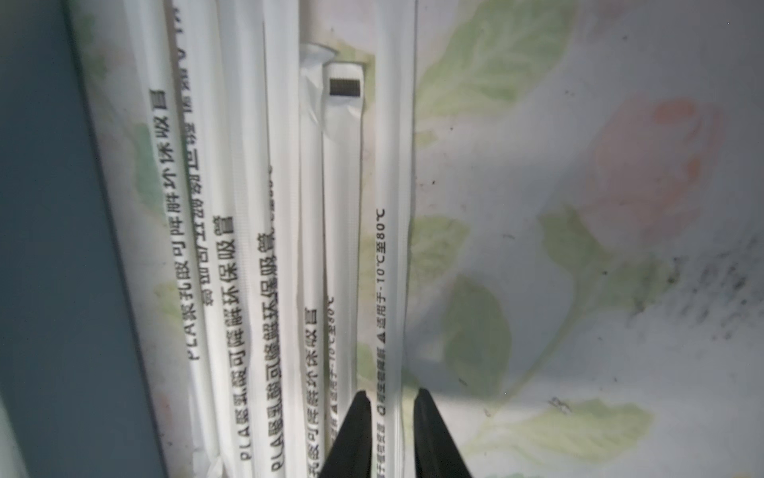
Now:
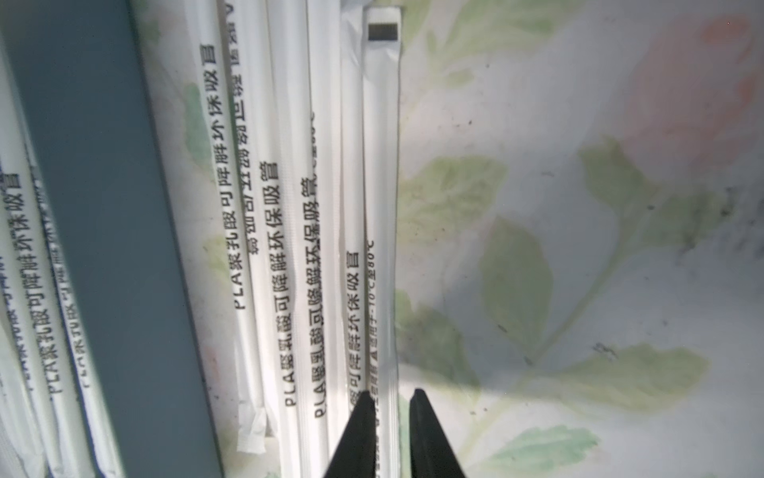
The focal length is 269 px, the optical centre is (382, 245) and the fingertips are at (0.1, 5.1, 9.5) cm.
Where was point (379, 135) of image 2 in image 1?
[339, 193]
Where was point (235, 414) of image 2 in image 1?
[190, 461]
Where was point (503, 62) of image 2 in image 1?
[467, 126]
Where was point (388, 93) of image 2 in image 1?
[350, 150]
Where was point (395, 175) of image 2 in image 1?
[357, 231]
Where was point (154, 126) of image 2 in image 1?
[100, 165]
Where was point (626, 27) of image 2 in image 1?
[586, 101]
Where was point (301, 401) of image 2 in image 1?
[257, 454]
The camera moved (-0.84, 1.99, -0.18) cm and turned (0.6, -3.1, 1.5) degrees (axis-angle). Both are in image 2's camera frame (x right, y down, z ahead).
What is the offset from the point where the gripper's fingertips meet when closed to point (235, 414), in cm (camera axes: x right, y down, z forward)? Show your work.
Same point in image 1: (190, 461)
Lens distortion: small
With the camera's turn undone = (190, 461) rotated by (-0.6, 3.1, -1.5) degrees = (215, 463)
Disparity in y = 463 - 414 = 49 px
Pixels from centre = 463 - 245 = 218 px
Depth = (focal length · move down - pixels from centre · move ahead) / disparity = (269 · 1.99 - 218 · (-0.18)) / 49 = (535.31 - (-39.24)) / 49 = 574.55 / 49 = 11.7 cm
Right of the camera ≈ -6.4 cm
Down from the camera ≈ 6.9 cm
Offset = (right, down, depth) - fingertips = (-6.4, 6.9, 11.7) - (0.1, 5.1, 9.5) = (-6.5, 1.8, 2.2) cm
Between the fingers? no
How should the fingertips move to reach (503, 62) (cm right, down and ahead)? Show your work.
Same point in image 1: (467, 126)
Lens distortion: small, but non-square pixels can throw off triangulation
Depth ≈ 8.9 cm
Right of the camera ≈ 4.0 cm
Down from the camera ≈ -5.6 cm
Offset = (right, down, depth) - fingertips = (4.0, -5.6, 8.9) - (0.1, 5.1, 9.5) = (3.9, -10.7, -0.6) cm
Between the fingers? no
